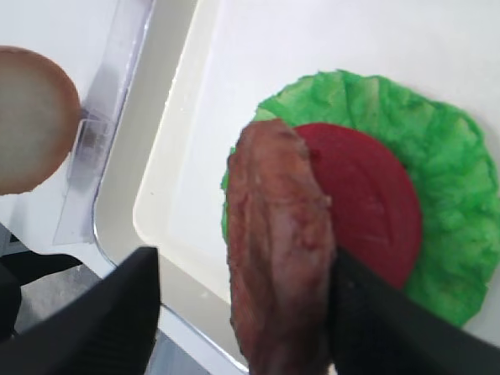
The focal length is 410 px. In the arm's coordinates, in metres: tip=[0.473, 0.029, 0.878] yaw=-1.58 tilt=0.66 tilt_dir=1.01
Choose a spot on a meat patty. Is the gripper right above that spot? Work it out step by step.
Meat patty: at (281, 241)
Going straight down, the gripper lands at: (238, 273)
Gap right in the picture ~ 0.022 m
Gap up in the picture ~ 0.014 m
Picture right, in the arm's axes = (cos(yaw), sin(yaw)) = (cos(-1.58), sin(-1.58)) = (-0.009, -1.000)
Picture up, in the arm's axes = (-sin(yaw), cos(yaw)) = (1.000, -0.009)
Move = gap right * picture right + gap up * picture up = 0.022 * (-0.009, -1.000) + 0.014 * (1.000, -0.009) = (0.014, -0.022) m
New position = tip + move = (0.473, 0.029) + (0.014, -0.022) = (0.487, 0.007) m
Length of the move = sqrt(0.014**2 + (-0.022)**2) = 0.026 m
Lined up (within 0.02 m)? 0.026 >= 0.02, so no
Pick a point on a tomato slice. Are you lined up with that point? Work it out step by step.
Tomato slice: at (369, 187)
Going straight down, the gripper lands at: (238, 273)
Gap right in the picture ~ 0.023 m
Gap up in the picture ~ 0.025 m
Picture right, in the arm's axes = (cos(yaw), sin(yaw)) = (cos(-1.58), sin(-1.58)) = (-0.009, -1.000)
Picture up, in the arm's axes = (-sin(yaw), cos(yaw)) = (1.000, -0.009)
Move = gap right * picture right + gap up * picture up = 0.023 * (-0.009, -1.000) + 0.025 * (1.000, -0.009) = (0.025, -0.023) m
New position = tip + move = (0.473, 0.029) + (0.025, -0.023) = (0.498, 0.006) m
Length of the move = sqrt(0.025**2 + (-0.023)**2) = 0.034 m
Lined up (within 0.02 m)? 0.034 >= 0.02, so no
